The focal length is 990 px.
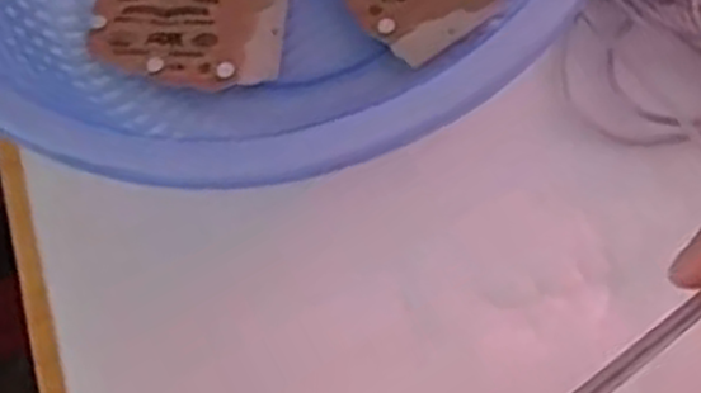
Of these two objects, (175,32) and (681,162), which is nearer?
(681,162)

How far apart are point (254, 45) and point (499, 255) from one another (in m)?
0.14

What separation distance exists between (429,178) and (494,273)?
49mm

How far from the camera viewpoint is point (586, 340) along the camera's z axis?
40.6 centimetres

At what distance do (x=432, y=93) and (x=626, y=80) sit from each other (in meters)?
0.12

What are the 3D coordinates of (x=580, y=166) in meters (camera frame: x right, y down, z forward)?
(0.099, -0.013, 0.420)

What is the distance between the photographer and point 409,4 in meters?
0.44

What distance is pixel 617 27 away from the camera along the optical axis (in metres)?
0.43

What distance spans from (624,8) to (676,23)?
0.077 ft

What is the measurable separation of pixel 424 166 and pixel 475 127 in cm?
2.9

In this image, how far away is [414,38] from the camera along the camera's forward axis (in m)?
0.43

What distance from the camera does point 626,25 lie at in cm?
42.6

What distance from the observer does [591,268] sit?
412 millimetres

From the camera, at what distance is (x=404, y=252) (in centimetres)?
41.2

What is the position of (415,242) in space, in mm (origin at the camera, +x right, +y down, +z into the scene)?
(28, 19, 414)

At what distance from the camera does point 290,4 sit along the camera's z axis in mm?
451

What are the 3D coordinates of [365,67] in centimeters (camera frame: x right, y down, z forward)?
(0.7, -5.8, 44.1)

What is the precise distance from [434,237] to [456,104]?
0.08 meters

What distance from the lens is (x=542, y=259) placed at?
1.359 ft
